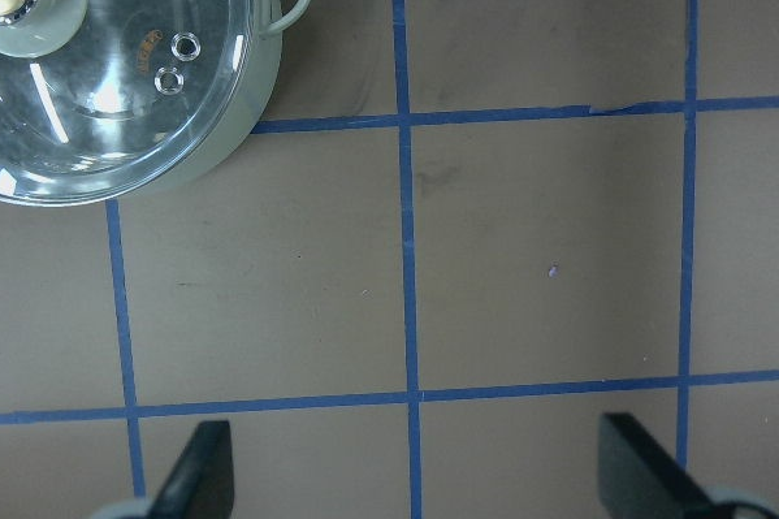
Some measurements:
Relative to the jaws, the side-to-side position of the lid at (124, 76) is 18 centimetres to the left.
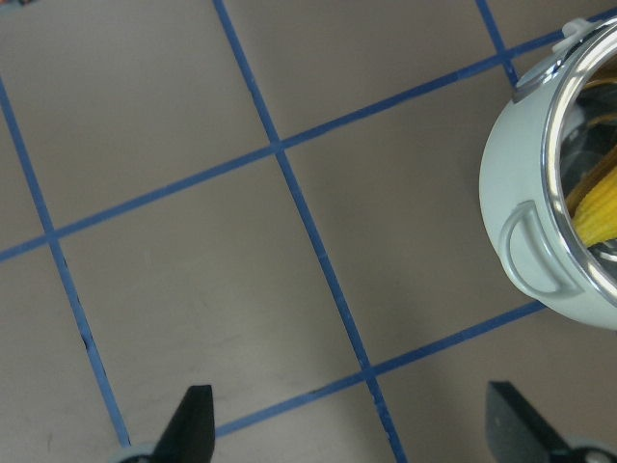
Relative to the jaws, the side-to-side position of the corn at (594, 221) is 21 centimetres to the right.
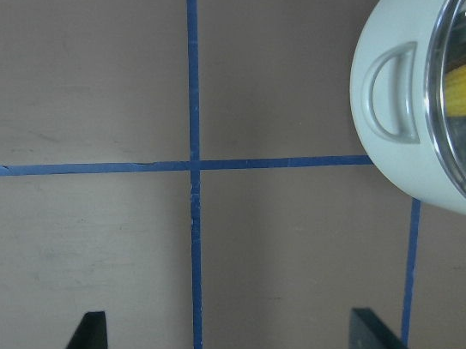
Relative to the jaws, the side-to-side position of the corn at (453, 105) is 20 centimetres to the right.
